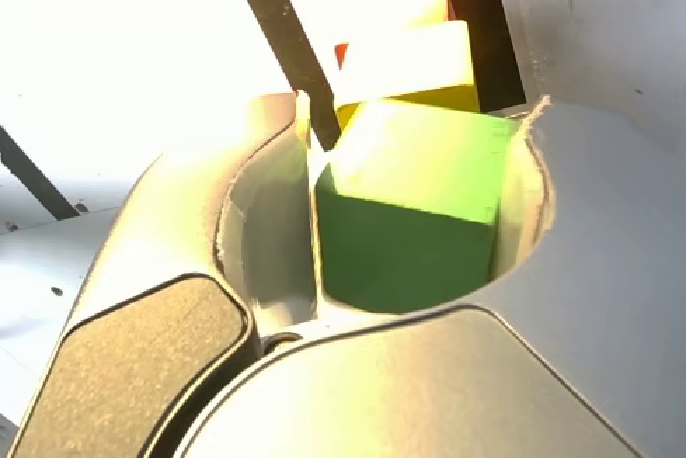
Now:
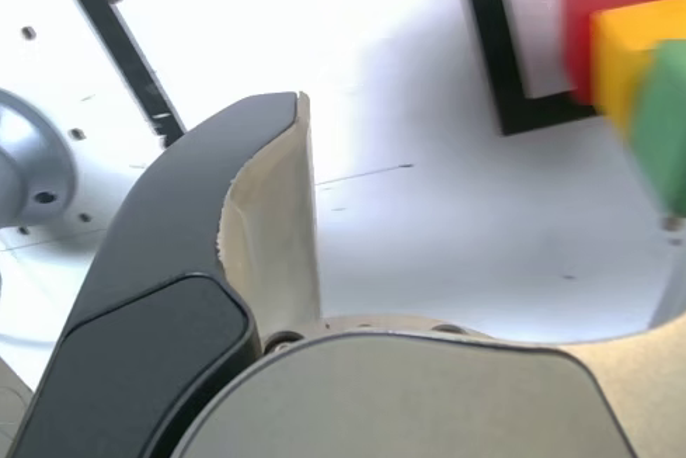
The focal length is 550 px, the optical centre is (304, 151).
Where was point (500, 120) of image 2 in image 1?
[321, 136]
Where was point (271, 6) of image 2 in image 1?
[66, 26]
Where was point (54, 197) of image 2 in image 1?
out of view
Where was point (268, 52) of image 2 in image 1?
[76, 72]
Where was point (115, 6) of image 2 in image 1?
out of view
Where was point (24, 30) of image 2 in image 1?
out of view
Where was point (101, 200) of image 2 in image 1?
out of view
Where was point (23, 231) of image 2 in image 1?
out of view
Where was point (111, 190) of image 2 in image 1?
out of view
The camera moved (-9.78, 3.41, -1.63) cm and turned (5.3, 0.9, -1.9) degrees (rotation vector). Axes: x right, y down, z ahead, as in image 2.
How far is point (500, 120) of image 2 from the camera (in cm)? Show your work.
In image 1: (321, 136)
Lens distortion: small
Corrected for the turn = (321, 136) rotated by (-5.3, -0.9, 1.9) degrees = (312, 187)
Parallax in x = 312 - 500 = -188 px
Pixels from centre = 312 - 304 = 8 px
Depth = (focal length * move right - pixels from centre * move ahead) / parallax = (550 * (-9.78) - 8 * (-1.63)) / (-188) = (-5379 - (-13.04)) / (-188) = -5365.96 / (-188) = 28.5 cm
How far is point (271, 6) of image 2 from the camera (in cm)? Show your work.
In image 1: (66, 26)
Lens distortion: small
Corrected for the turn = (66, 26) rotated by (-5.3, -0.9, 1.9) degrees = (63, 70)
Parallax in x = 63 - 271 = -208 px
Pixels from centre = 63 - 304 = -241 px
Depth = (focal length * move right - pixels from centre * move ahead) / parallax = (550 * (-9.78) - (-241) * (-1.63)) / (-208) = (-5379 - 392.83) / (-208) = -5771.83 / (-208) = 27.7 cm
